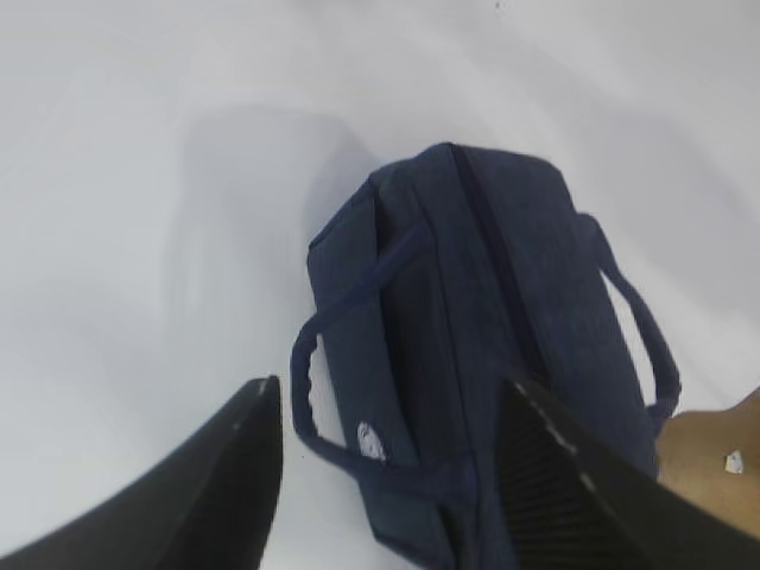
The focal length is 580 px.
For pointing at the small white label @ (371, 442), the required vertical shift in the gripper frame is down.
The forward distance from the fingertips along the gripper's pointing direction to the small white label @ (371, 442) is 19 cm.
